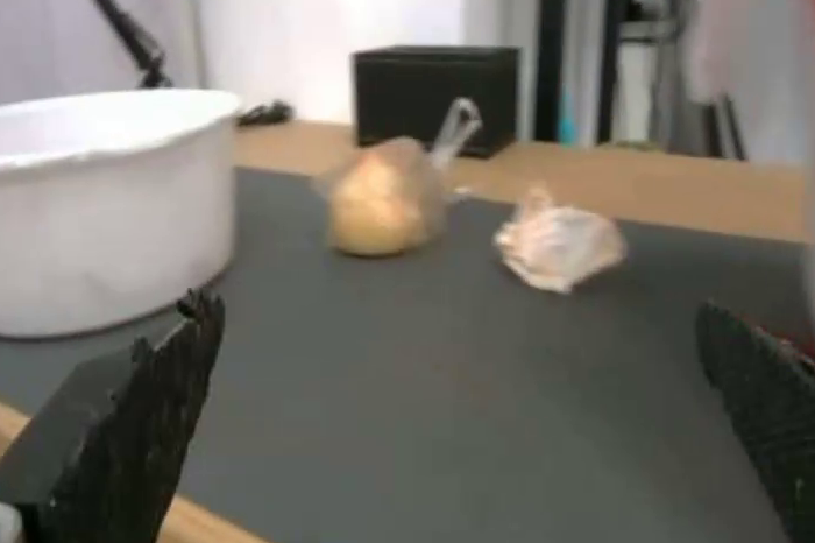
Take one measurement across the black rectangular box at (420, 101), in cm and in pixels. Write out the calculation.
Physical span ≈ 21.4 cm
Edges: (356, 100), (516, 103)
Span in pixels = √((516 - 356)² + (103 - 100)²) = 160 px
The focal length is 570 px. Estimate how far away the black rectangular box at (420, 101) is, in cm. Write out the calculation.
Distance from the camera = focal length · physical span / span in pixels = 570 · 21.4 / 160 = 76.2 cm
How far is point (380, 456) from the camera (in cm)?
25.8
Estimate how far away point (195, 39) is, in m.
1.024
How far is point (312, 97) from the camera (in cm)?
96.0
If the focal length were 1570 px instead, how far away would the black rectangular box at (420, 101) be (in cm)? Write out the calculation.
Distance from the camera = focal length · physical span / span in pixels = 1570 · 21.4 / 160 = 210.0 cm
